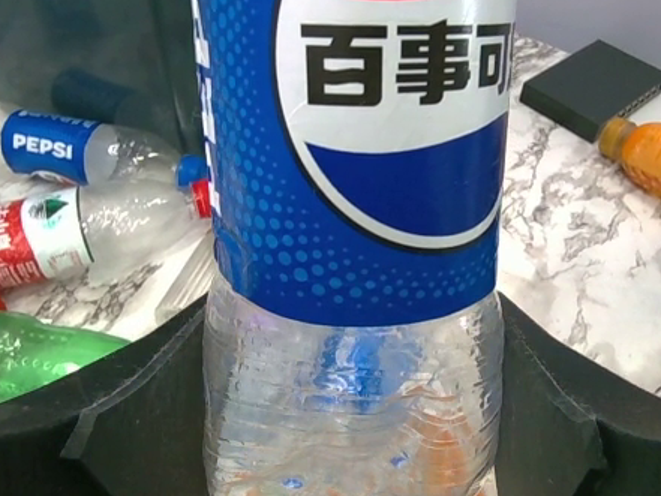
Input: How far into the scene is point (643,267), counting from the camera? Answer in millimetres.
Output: Approximately 491 mm.
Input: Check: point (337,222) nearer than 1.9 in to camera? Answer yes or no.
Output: No.
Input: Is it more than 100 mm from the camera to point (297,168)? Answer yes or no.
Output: No.
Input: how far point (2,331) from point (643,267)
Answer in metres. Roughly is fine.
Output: Approximately 0.49 m.
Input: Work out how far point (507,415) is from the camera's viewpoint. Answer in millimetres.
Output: Approximately 111 mm.
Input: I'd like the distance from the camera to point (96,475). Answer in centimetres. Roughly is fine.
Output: Approximately 8 cm.
